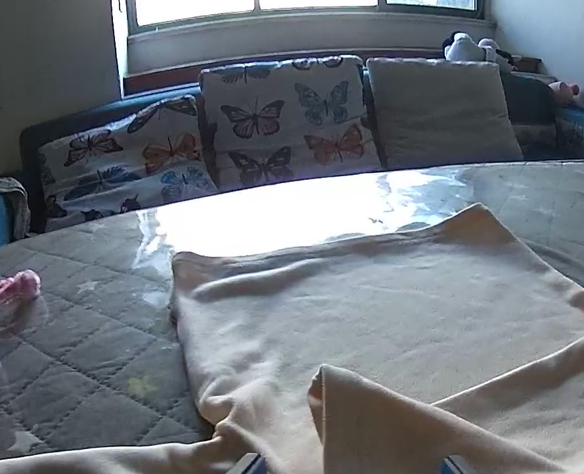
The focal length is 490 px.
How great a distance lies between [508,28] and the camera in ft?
8.357

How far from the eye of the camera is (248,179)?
174.2 cm

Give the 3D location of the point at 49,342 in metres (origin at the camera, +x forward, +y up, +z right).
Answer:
(0.322, -0.067, -0.180)

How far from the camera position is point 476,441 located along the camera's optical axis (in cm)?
17.5

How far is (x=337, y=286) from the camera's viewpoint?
1.154 ft

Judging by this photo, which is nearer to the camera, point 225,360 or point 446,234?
point 225,360

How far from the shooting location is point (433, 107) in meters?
1.855

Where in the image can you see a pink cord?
(10, 292)

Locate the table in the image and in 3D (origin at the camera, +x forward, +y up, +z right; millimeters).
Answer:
(88, 345), at (313, -68, -143)

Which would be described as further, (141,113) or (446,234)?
(141,113)

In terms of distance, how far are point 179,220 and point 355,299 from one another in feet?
0.849

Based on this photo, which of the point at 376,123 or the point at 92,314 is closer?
the point at 92,314

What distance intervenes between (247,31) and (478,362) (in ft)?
8.158

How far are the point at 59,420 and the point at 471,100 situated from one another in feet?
6.437

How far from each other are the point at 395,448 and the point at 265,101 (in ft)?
5.517

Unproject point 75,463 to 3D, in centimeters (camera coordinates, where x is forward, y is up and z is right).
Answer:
(19.0, -9.6, -10.3)

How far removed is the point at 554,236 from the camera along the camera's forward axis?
414 millimetres

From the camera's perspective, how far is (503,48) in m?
2.635

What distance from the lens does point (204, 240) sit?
1.513ft
